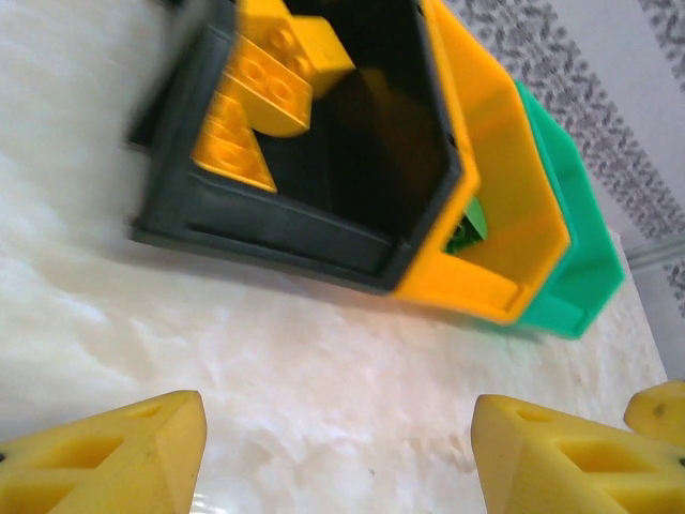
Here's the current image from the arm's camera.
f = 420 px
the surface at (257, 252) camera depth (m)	0.153
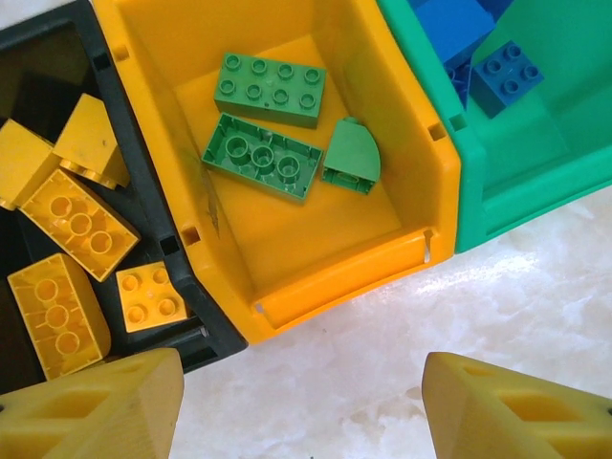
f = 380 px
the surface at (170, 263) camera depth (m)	0.155
